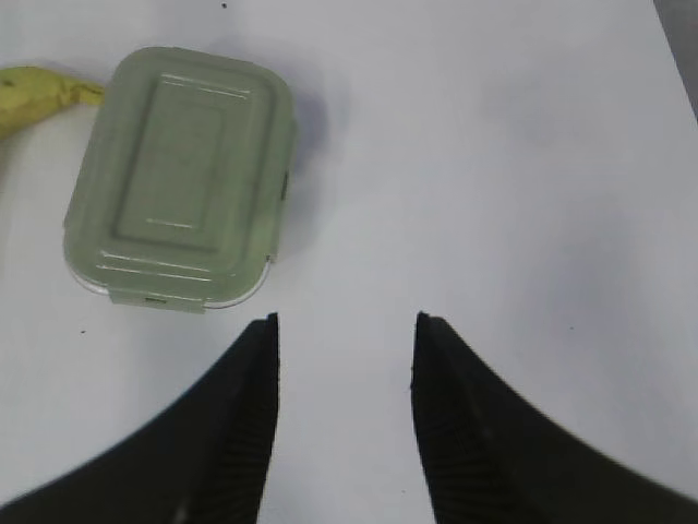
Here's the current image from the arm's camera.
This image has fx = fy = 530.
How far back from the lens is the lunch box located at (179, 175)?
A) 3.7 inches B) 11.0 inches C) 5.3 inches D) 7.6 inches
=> B)
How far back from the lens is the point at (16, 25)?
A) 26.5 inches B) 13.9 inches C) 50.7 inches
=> B)
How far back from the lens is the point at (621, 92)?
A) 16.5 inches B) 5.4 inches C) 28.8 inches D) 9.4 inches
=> A)
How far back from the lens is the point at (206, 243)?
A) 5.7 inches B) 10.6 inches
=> B)
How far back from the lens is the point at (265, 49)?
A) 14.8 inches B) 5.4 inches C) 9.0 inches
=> A)
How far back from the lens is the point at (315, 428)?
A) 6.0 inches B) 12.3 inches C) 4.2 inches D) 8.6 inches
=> B)
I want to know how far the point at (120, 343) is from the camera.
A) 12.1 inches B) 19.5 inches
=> A)
